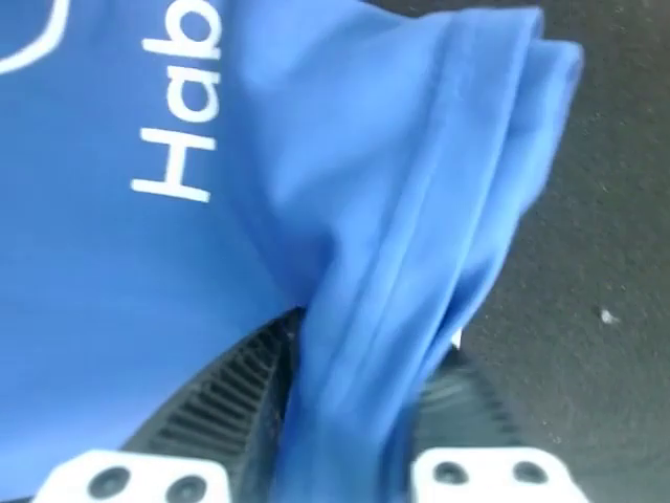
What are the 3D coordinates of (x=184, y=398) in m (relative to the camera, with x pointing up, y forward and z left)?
(-0.029, 0.093, 0.032)

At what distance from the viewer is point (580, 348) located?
242mm

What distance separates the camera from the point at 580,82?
0.249 m

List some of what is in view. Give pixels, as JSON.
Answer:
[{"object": "blue fabric shirt", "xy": [210, 272]}]

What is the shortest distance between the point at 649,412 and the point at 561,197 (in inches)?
4.90

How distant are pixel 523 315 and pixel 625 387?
0.072 m

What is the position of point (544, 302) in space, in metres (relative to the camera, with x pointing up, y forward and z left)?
(-0.025, 0.238, -0.100)

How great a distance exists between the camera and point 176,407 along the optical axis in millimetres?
91

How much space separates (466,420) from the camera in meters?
0.089

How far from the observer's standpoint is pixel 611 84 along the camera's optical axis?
0.836ft

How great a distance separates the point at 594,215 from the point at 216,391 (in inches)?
8.76

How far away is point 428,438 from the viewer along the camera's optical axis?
85 mm

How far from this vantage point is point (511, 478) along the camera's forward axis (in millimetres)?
75

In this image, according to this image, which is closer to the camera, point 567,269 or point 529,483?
point 529,483

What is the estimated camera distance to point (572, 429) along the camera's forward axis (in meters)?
0.238

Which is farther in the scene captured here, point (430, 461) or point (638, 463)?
point (638, 463)

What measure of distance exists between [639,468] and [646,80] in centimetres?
21.0

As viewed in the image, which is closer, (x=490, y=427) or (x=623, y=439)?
(x=490, y=427)
